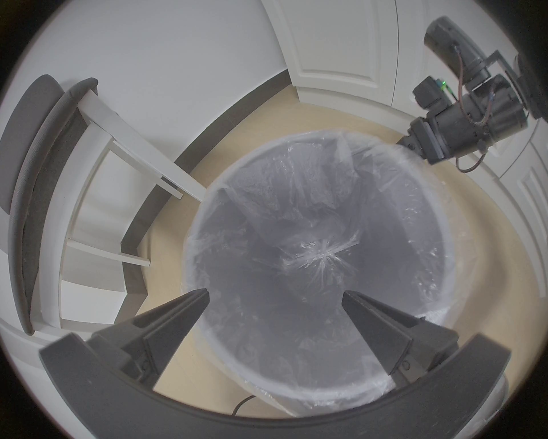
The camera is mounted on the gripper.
Looking through the camera, the surface at (267, 171) is about 17.1 centimeters away.
In this image, the depth of the surface at (390, 164) is roughly 10.0 centimeters.
Along the camera's viewing axis, the surface at (239, 172) is 16.6 centimeters out.
Along the camera's viewing axis, the surface at (223, 302) is 13.5 centimeters out.
In this photo, of the surface at (232, 174) and the surface at (261, 128), the more distant one is the surface at (261, 128).
The distance from the camera to the surface at (192, 134) is 53.8 centimeters.
